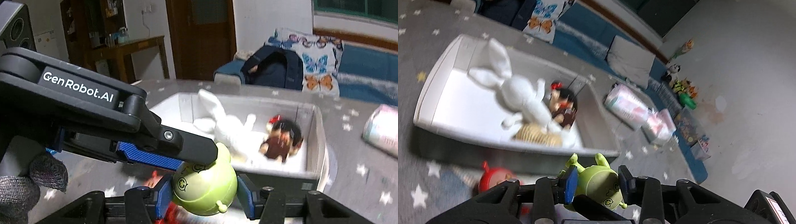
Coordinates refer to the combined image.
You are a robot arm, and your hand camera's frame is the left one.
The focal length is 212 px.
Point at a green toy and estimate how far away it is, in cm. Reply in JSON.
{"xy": [207, 187], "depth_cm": 12.6}
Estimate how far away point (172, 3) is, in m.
2.193
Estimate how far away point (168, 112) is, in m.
0.417
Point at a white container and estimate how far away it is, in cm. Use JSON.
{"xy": [317, 130], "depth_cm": 26.2}
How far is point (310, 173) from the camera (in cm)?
18.9
